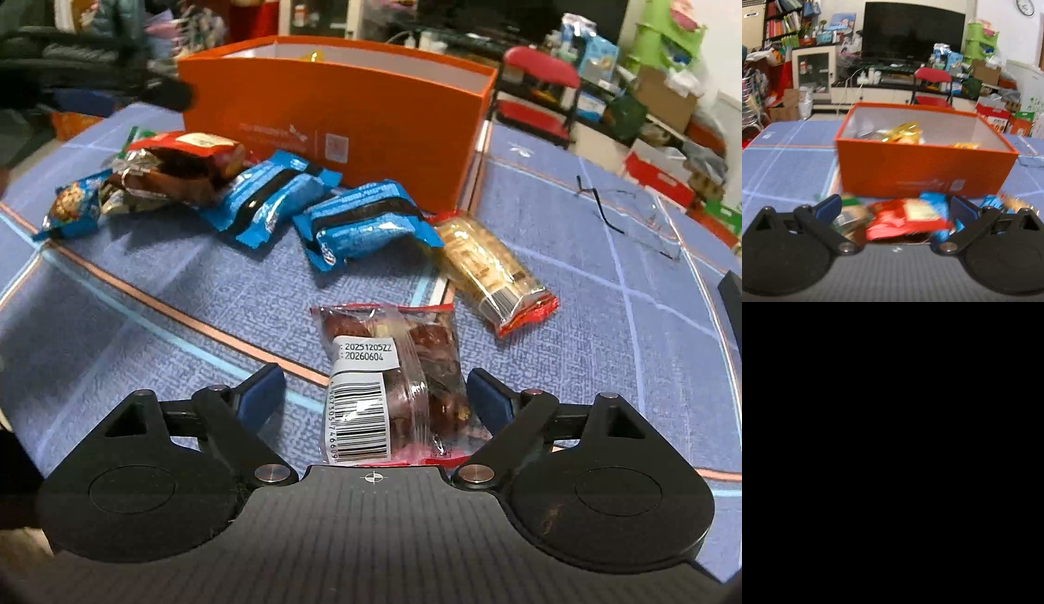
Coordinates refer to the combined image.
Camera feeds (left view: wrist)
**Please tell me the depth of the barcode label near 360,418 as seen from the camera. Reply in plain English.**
It's 11.6 cm away.

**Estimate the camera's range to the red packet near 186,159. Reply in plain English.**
Estimated at 19.8 cm.

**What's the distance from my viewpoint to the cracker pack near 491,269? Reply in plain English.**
20.3 cm, roughly.

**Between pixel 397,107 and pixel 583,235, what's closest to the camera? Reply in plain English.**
Pixel 397,107 is closest.

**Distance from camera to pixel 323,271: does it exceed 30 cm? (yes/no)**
no

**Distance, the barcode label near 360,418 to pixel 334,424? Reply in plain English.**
Straight line: 0.9 cm.

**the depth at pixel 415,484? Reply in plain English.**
Roughly 5.2 cm from the viewpoint.

